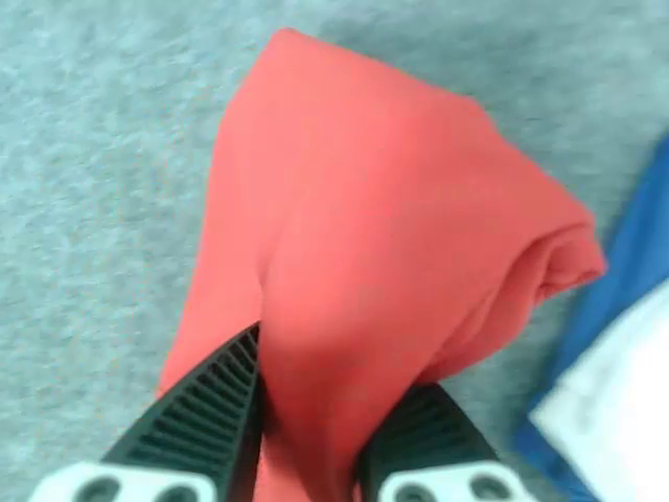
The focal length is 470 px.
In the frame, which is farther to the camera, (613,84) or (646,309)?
(613,84)

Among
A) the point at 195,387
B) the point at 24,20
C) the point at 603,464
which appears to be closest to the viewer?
the point at 195,387

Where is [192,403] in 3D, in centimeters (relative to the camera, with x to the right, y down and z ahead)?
(-3.0, 3.0, 9.4)

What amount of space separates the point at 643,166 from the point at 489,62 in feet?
0.298

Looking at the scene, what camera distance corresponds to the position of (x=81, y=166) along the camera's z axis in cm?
24.7

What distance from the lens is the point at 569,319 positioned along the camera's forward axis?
0.228m

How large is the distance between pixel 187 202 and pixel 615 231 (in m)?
0.213

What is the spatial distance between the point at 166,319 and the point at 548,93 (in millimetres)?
223

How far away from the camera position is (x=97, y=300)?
24.2cm

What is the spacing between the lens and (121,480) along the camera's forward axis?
0.072m

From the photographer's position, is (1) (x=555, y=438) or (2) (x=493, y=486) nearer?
(2) (x=493, y=486)

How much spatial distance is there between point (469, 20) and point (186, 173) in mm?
164

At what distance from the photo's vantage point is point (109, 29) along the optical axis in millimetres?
252

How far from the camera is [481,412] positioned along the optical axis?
228 millimetres

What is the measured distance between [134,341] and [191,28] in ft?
0.542

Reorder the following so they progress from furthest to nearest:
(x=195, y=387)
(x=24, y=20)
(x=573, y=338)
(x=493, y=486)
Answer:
(x=24, y=20) > (x=573, y=338) > (x=195, y=387) > (x=493, y=486)

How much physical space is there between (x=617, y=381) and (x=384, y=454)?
150mm

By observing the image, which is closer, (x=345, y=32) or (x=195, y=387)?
(x=195, y=387)

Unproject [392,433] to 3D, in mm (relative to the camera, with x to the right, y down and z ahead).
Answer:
(9, 34, 89)

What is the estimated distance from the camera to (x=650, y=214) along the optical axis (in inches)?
8.64

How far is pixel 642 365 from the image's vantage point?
190mm

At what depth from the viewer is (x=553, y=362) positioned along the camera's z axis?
0.744 feet

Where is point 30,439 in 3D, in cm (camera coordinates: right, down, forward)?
(-15.9, 9.6, 23.9)
